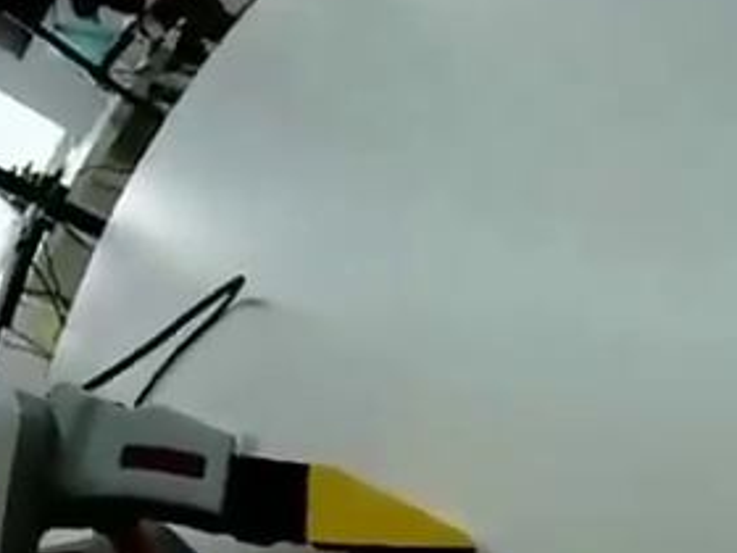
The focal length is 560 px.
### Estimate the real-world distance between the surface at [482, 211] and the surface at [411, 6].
24.7 centimeters

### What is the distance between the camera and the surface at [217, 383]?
30.1 centimeters

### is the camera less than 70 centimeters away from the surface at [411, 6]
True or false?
true

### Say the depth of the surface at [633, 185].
17.2 centimeters

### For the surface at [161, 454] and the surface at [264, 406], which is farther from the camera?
the surface at [264, 406]

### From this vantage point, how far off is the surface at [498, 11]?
29.7 centimeters

